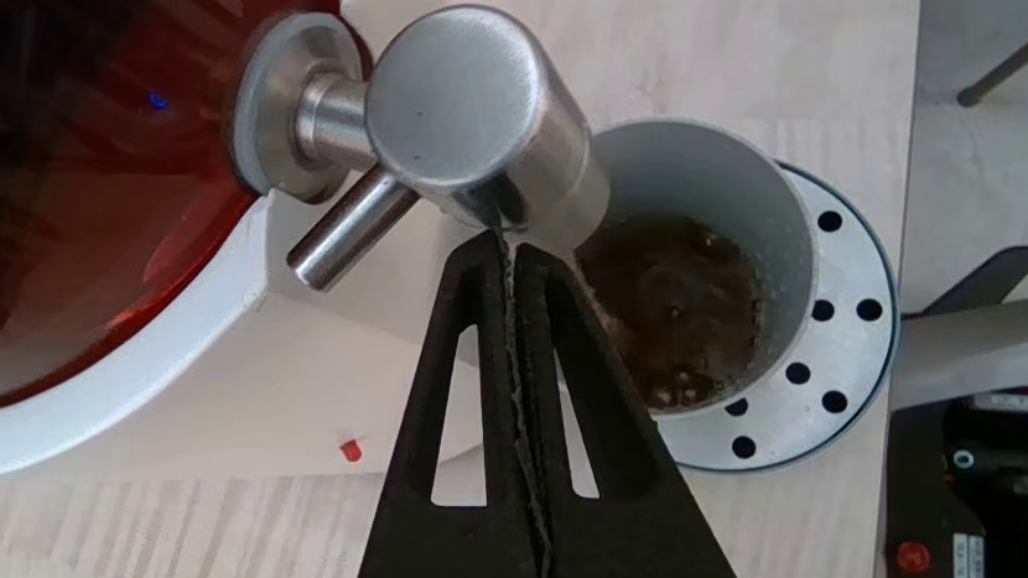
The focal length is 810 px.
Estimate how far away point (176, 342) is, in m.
0.146
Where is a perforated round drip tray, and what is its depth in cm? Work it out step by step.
Location: (769, 422)
Edges: (732, 470), (863, 218)
Size in pixels = √((863 - 732)² + (470 - 218)²) = 284 px
Actual size ≈ 10.3 cm
Distance = focal length · actual size / size in pixels = 810 · 10.3 / 284 = 29.4 cm
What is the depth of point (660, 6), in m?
0.392
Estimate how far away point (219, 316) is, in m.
0.144
